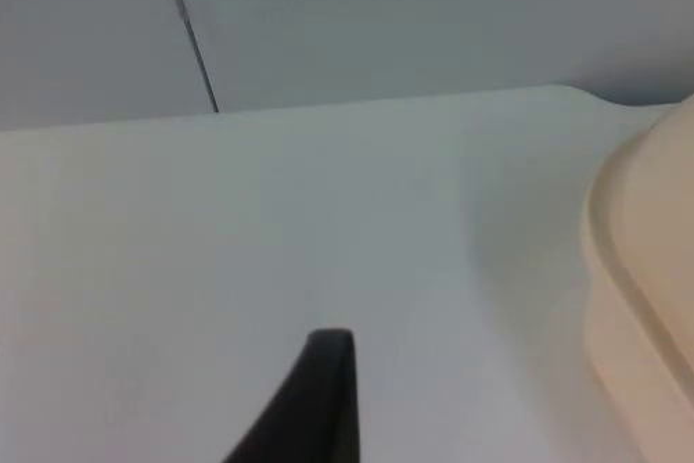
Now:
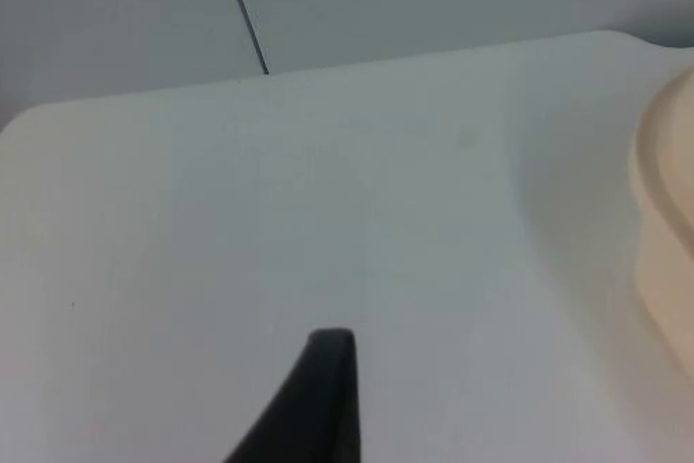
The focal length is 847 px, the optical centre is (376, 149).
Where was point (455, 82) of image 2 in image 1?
[408, 129]
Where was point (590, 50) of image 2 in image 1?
[544, 104]
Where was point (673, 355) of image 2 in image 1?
[618, 420]
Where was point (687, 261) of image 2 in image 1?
[637, 328]
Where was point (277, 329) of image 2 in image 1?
[213, 380]
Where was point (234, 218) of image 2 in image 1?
[174, 261]
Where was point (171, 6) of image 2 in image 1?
[119, 38]
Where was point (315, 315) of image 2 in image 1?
[253, 367]
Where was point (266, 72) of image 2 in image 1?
[216, 111]
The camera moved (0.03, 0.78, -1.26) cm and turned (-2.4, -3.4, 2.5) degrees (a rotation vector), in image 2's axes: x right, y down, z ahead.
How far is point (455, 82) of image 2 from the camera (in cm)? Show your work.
Same point in image 1: (408, 129)
Lens distortion: small
Corrected for the turn = (408, 129) rotated by (2.4, 3.4, -2.5) degrees = (457, 91)
Shift in y = 91 - 82 = 9 px, too small to triangulate
Estimated depth ≈ 65.6 cm
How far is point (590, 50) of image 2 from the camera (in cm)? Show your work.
Same point in image 1: (544, 104)
Lens distortion: small
Corrected for the turn = (544, 104) rotated by (2.4, 3.4, -2.5) degrees = (595, 59)
Shift in y = 59 - 50 = 9 px, too small to triangulate
Estimated depth ≈ 66.0 cm
